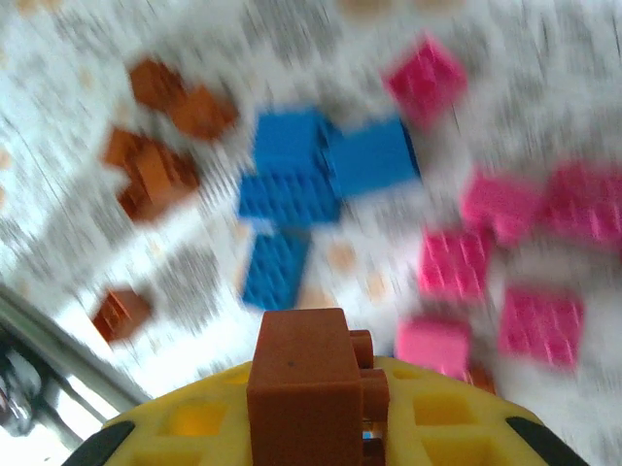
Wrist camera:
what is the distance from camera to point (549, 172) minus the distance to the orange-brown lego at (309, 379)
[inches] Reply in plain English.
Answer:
I'd say 4.8 inches.
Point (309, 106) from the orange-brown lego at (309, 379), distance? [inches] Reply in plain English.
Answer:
Straight line: 8.1 inches.
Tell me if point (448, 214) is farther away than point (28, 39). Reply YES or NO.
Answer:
NO
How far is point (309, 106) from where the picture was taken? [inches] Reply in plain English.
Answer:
Its depth is about 9.4 inches.
